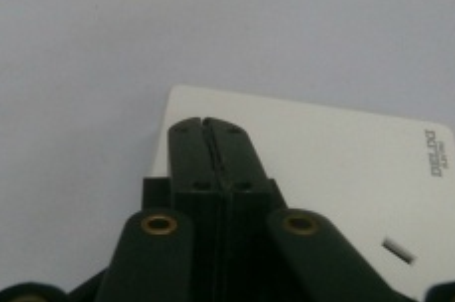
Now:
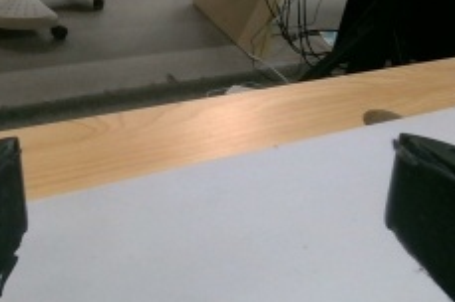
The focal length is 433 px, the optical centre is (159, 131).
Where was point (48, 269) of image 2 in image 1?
[139, 45]
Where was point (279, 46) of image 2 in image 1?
out of view
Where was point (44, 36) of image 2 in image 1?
out of view
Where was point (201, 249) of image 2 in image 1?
[338, 15]
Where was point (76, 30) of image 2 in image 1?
out of view
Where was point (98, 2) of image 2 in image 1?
out of view
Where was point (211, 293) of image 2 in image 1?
[359, 66]
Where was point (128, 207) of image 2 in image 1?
out of view
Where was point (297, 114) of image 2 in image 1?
out of view
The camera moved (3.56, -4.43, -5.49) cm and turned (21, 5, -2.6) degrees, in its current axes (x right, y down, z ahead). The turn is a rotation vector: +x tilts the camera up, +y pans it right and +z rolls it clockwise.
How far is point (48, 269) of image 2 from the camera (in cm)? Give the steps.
Match in image 1: (139, 45)
Lens distortion: small
Without the rotation = (139, 45) rotated by (-21, -5, 2.6) degrees = (101, 204)
Disparity in y = 204 - 269 = -65 px
Pixels from centre = 204 - 131 = 73 px
Depth = (focal length * move down - pixels from centre * move ahead) / disparity = (433 * (-4.43) - 73 * (-5.49)) / (-65) = (-1918.19 - (-400.77)) / (-65) = -1517.42 / (-65) = 23.3 cm
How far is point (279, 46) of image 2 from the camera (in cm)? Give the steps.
Match in image 1: out of view, so can't triangulate
Depth by eye ~ 177.6 cm
